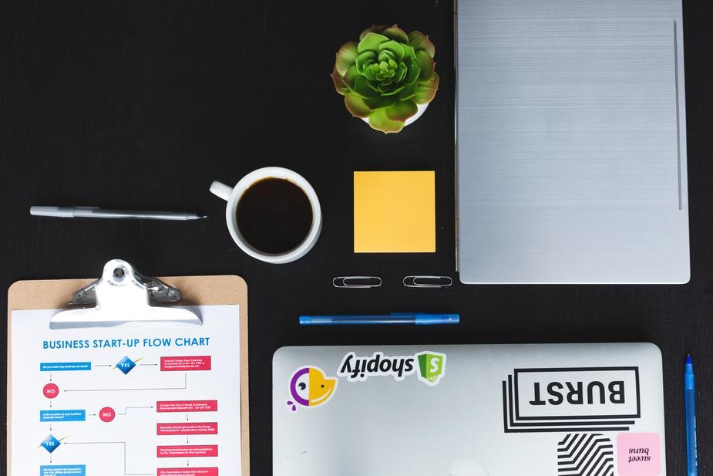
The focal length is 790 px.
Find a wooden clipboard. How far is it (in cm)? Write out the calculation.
Position in the image: (190, 296)
Opposite edges: (9, 308), (245, 338)
Size in the image = sqrt((245 - 9)^2 + (338 - 308)^2) = 238 px
Actual size: about 22.6 cm
Distance = focal length * actual size / size in the image = 790 * 22.6 / 238 = 75.0 cm
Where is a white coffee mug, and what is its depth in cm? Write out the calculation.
Position in the image: (247, 184)
Opposite edges: (214, 181), (316, 241)
Size in the image = sqrt((316 - 214)^2 + (241 - 181)^2) = 118 px
Actual size: about 10.4 cm
Distance = focal length * actual size / size in the image = 790 * 10.4 / 118 = 69.6 cm
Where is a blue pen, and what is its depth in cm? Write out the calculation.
Position in the image: (381, 319)
Opposite edges: (300, 320), (459, 319)
Size in the image = sqrt((459 - 300)^2 + (320 - 319)^2) = 159 px
Actual size: about 14.9 cm
Distance = focal length * actual size / size in the image = 790 * 14.9 / 159 = 74.0 cm
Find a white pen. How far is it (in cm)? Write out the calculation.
Position in the image: (110, 213)
Opposite edges: (30, 210), (204, 216)
Size in the image = sqrt((204 - 30)^2 + (216 - 210)^2) = 174 px
Actual size: about 16.4 cm
Distance = focal length * actual size / size in the image = 790 * 16.4 / 174 = 74.5 cm
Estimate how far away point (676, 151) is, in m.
0.71
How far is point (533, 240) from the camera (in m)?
0.71
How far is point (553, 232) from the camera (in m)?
0.71
